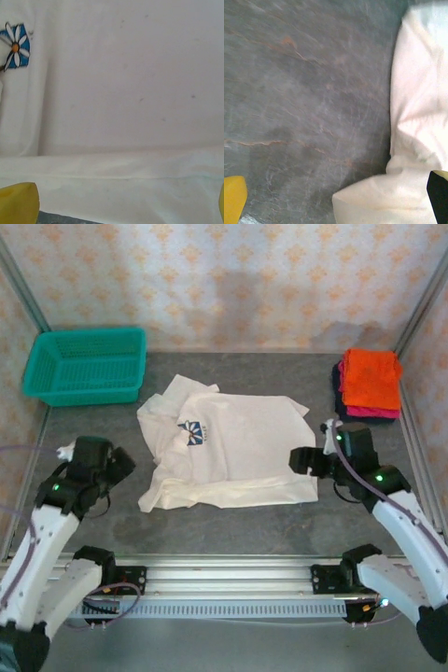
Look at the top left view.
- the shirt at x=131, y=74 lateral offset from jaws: right by 0.4 cm
